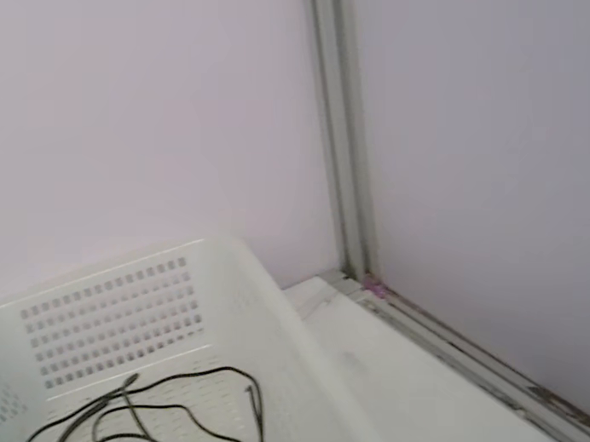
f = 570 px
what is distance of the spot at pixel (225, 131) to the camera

About 57.5 centimetres.

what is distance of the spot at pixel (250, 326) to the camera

About 47.5 centimetres.

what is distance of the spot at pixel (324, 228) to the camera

About 67.2 centimetres.

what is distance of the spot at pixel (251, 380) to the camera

About 49.7 centimetres.

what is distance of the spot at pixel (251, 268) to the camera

About 47.4 centimetres.

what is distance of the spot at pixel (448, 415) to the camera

About 46.1 centimetres.

